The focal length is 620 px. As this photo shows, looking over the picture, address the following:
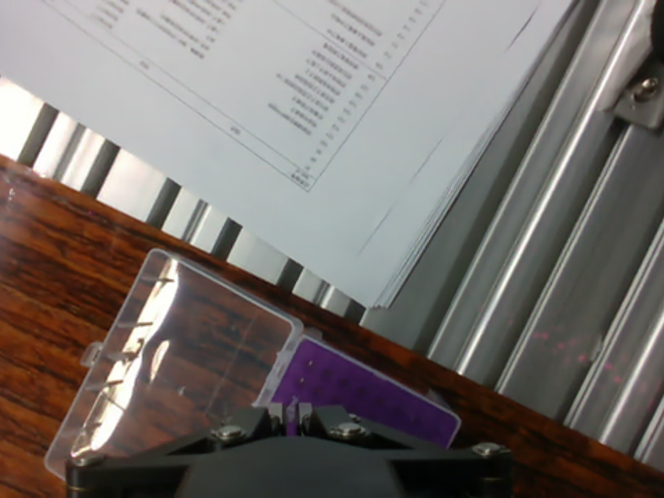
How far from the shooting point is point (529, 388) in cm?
33.4

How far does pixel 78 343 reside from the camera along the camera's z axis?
337 millimetres

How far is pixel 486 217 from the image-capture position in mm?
336

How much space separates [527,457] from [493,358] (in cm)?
5.3

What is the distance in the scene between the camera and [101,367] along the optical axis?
32.4 centimetres

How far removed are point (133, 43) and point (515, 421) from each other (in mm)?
288

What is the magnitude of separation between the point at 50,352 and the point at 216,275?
0.101 m

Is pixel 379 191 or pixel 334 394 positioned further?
pixel 379 191

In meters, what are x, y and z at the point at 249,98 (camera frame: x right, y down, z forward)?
(-0.045, -0.082, 0.337)

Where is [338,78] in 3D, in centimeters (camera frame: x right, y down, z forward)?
(0.3, -9.2, 33.6)

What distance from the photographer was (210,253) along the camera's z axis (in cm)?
33.7

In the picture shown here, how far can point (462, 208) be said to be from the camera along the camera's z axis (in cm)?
33.6

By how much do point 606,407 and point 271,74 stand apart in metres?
0.248

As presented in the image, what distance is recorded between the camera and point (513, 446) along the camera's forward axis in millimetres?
332

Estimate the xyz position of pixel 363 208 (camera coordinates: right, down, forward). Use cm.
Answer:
(1.7, -2.2, 33.5)

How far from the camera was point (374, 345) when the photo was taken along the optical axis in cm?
33.4

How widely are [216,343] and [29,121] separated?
16.1 centimetres

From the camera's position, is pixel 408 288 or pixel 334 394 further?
pixel 408 288

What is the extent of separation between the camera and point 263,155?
33.6 centimetres

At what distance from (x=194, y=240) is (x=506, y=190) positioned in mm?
170

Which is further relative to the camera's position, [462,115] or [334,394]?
[462,115]
